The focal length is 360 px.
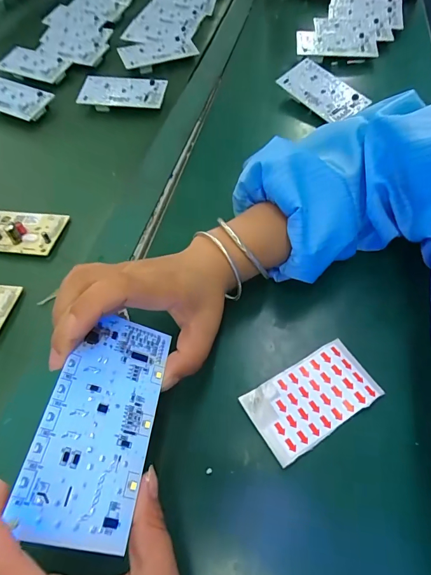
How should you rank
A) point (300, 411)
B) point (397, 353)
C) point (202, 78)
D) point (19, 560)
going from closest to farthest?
point (19, 560)
point (300, 411)
point (397, 353)
point (202, 78)

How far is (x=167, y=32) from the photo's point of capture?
55.3 cm

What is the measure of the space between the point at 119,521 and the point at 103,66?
591 millimetres

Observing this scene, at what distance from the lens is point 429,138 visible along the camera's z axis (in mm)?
235

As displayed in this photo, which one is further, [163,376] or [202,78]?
[202,78]

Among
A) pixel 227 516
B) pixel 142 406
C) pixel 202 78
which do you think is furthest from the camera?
pixel 202 78

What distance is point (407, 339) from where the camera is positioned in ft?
0.96

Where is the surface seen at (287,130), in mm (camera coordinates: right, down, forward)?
(93, -205, 467)

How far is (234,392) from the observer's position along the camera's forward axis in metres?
0.27

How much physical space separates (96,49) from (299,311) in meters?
0.51

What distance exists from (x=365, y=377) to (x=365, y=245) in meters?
0.13

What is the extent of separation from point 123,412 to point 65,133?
40.8 cm

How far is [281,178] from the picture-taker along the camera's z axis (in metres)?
0.27

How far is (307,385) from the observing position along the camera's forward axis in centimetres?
26.3

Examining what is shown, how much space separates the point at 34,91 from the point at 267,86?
0.31 meters

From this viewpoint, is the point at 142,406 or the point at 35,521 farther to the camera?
the point at 142,406

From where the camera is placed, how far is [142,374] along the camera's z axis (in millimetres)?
212

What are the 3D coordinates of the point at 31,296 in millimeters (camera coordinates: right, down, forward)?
(-165, 8, 321)

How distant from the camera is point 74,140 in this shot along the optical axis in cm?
46.2

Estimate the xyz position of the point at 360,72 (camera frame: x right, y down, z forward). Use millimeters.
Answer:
(211, -313, 521)

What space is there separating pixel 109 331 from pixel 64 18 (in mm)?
656

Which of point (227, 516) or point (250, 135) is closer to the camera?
point (227, 516)

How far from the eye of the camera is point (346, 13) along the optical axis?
561 mm
